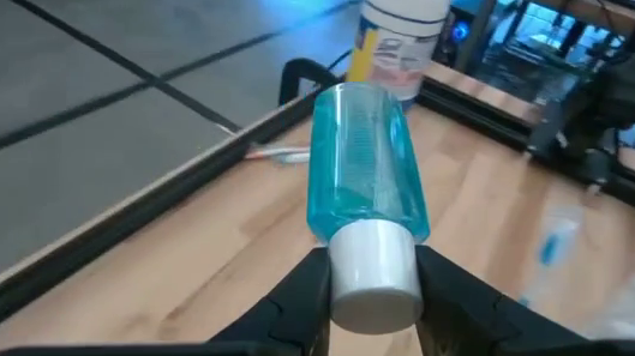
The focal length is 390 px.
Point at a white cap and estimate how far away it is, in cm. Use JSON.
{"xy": [371, 277], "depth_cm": 8.7}
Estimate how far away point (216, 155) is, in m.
0.474
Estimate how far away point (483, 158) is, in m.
0.599
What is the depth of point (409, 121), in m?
0.640
